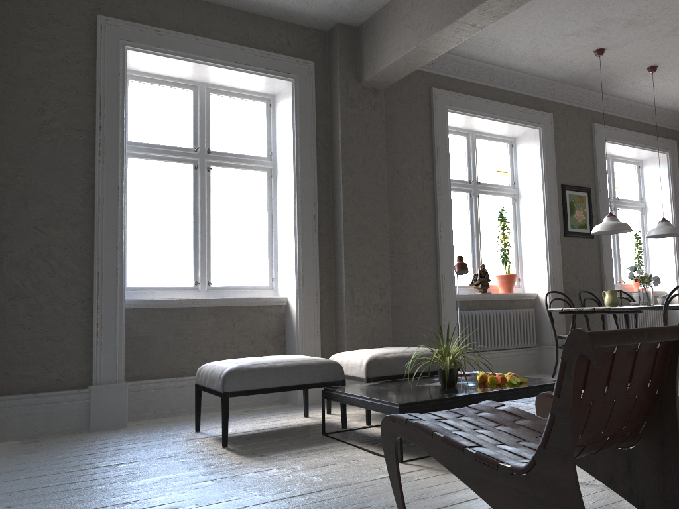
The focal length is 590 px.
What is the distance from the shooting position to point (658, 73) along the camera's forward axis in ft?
21.6

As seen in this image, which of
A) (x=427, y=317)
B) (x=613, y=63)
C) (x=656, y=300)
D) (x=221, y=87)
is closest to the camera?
(x=221, y=87)

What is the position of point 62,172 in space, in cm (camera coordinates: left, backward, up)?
(211, -409, 57)

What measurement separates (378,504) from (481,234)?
374 inches

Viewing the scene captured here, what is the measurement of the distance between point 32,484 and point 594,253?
20.2ft

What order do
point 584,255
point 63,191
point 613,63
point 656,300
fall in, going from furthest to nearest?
point 656,300, point 584,255, point 613,63, point 63,191

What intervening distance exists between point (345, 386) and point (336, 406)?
107 cm

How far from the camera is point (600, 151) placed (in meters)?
7.23

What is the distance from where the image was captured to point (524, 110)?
6.57 m

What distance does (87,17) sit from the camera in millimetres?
4274

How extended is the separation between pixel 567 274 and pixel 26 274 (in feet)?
17.7

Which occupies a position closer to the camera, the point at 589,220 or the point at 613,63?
the point at 613,63

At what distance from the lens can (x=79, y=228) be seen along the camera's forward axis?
4.12m

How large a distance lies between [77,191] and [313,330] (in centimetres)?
209

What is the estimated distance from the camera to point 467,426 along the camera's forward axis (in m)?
2.14

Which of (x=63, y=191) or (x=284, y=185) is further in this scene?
(x=284, y=185)

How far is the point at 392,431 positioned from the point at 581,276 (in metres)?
5.28

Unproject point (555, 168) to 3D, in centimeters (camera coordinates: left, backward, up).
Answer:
(-222, -681, 100)

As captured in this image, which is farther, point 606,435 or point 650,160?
point 650,160

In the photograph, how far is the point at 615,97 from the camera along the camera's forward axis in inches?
285

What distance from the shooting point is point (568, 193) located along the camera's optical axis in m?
6.88

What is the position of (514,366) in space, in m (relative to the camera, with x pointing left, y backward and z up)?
(-1.65, -6.45, -1.23)

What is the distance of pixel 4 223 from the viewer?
3.88 m
